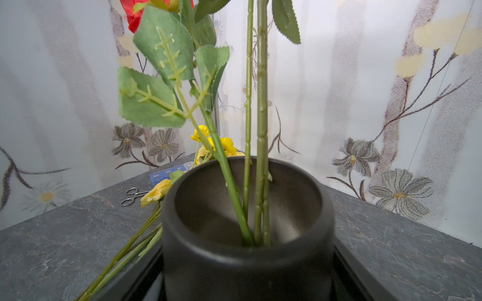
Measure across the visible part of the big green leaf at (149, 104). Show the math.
Physical size ≈ 2.6 cm
Opposite edges: (143, 125), (157, 77)
Size in the image = √((157 − 143)² + (125 − 77)²) = 50 px
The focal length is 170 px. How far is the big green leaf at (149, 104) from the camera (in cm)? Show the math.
Distance from the camera = focal length × physical size / size in the image = 170 × 2.6 / 50 = 8.8 cm
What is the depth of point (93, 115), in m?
0.43
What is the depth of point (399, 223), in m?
0.35
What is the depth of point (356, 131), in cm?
39.3
